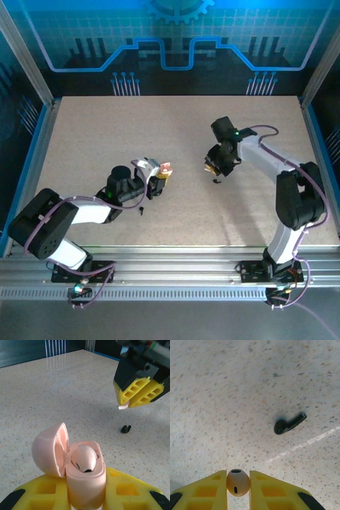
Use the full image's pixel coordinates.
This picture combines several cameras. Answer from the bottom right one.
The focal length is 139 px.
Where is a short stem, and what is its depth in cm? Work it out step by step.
Pixel: (290, 423)
Endpoints: (274, 429), (306, 415)
Size in the image = √((306 - 274)² + (429 - 415)²) = 35 px
True size ≈ 3.2 cm
Distance from the camera = focal length × true size / size in the image = 139 × 3.2 / 35 = 12.7 cm
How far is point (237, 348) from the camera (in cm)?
12.4
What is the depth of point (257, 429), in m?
0.156
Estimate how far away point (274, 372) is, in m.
0.123
